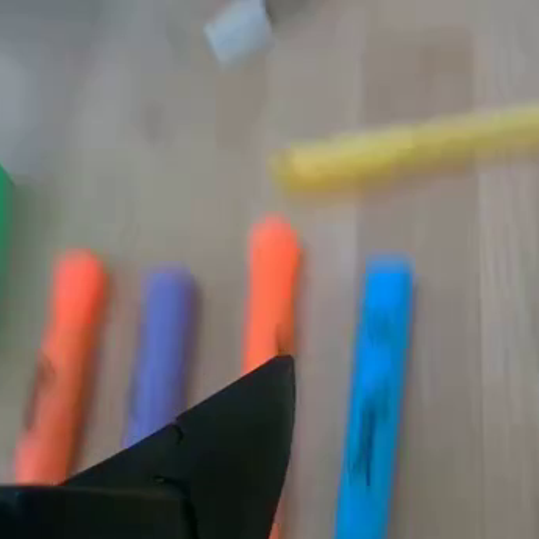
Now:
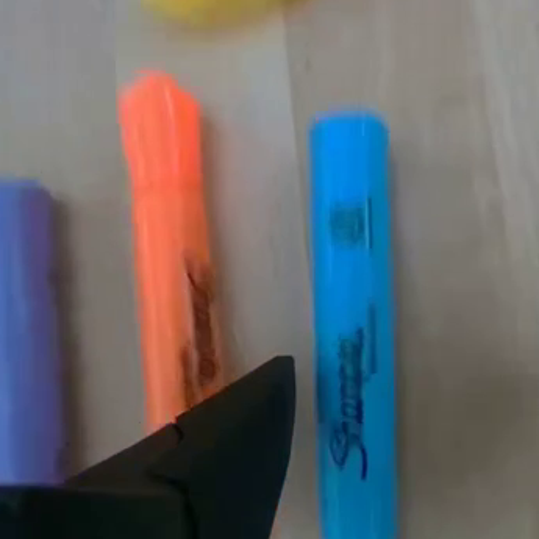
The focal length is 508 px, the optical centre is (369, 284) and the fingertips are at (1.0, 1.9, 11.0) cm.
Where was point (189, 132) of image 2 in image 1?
[290, 257]
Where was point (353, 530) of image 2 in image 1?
out of view
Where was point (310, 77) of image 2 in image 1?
[369, 235]
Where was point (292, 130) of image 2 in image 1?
[354, 269]
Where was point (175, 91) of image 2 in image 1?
[286, 230]
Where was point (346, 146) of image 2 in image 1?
[386, 279]
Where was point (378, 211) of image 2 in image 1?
[400, 325]
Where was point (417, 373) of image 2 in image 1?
[414, 438]
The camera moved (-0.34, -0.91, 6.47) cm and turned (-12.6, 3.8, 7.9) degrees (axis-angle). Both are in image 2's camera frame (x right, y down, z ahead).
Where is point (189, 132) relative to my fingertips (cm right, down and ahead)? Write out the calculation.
Same point in image 1: (290, 257)
Lens distortion: small
Without the rotation = (290, 257) rotated by (12.6, -3.8, -7.9) degrees = (241, 155)
Parallax in x = 241 - 189 = 52 px
Pixels from centre = 241 - 369 = -128 px
Depth = (focal length * move right - pixels from centre * move ahead) / parallax = (508 * (-0.34) - (-128) * 6.47) / 52 = (-172.72 - (-828.16)) / 52 = 655.44 / 52 = 12.6 cm
Right of the camera = (x - centre x) * depth / focal length = (189 - 369) * 12.6 / 508 = -4.5 cm
Down from the camera = (y - centre y) * depth / focal length = (132 - 284) * 12.6 / 508 = -3.8 cm
Offset = (right, down, depth) - fingertips = (-4.5, -3.8, 12.6) - (1.0, 1.9, 11.0) = (-5.5, -5.7, 1.6) cm
If I closed now, would that point be between the fingertips? no
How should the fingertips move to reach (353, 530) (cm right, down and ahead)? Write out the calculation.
Same point in image 1: out of view, so can't triangulate
Estimated depth: about 10.5 cm
Right of the camera = (x - centre x) * depth / focal length = (353 - 369) * 10.5 / 508 = -0.3 cm
Down from the camera = (y - centre y) * depth / focal length = (530 - 284) * 10.5 / 508 = 5.1 cm
Offset = (right, down, depth) - fingertips = (-0.3, 5.1, 10.5) - (1.0, 1.9, 11.0) = (-1.3, 3.2, -0.5) cm
If I closed now, would that point be between the fingertips? no
